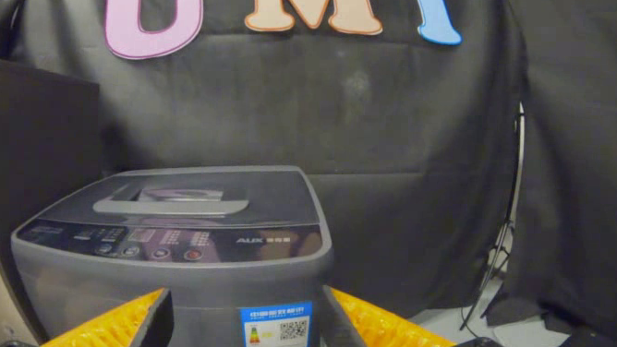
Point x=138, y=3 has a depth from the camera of 57.3 centimetres.
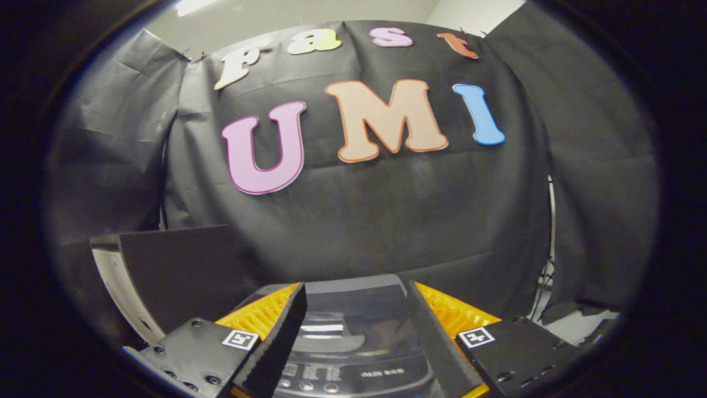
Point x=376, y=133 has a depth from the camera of 56.5 centimetres.
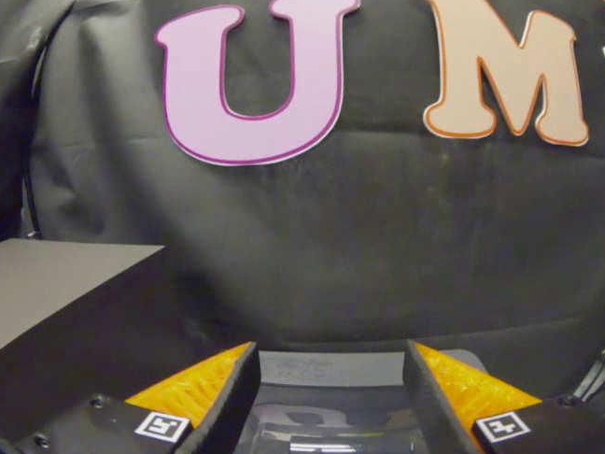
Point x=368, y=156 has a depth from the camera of 38.5 centimetres.
